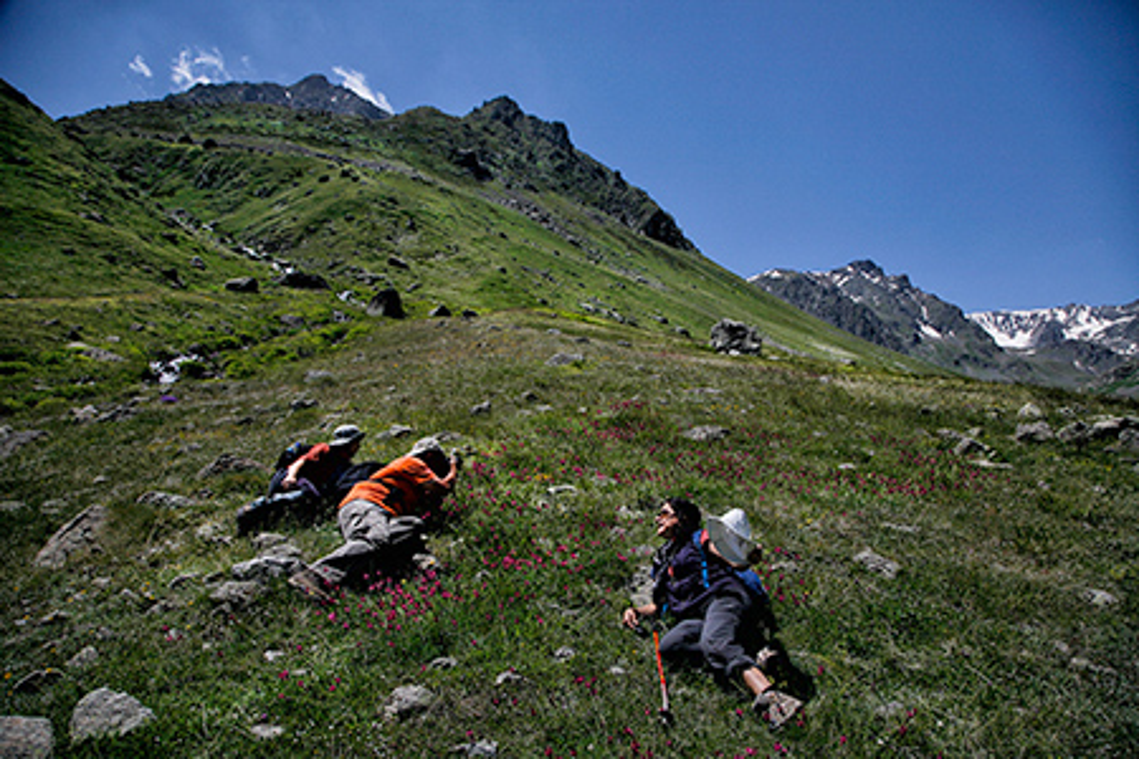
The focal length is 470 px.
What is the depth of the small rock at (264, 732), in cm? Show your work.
Edge pixels: (249, 730), (284, 730)
Real size ≈ 39.3 cm
Size in the image = 284 - 249 = 35 px
Distance from the camera = focal length · real size / size in the image = 470 · 39.3 / 35 = 527.7 cm
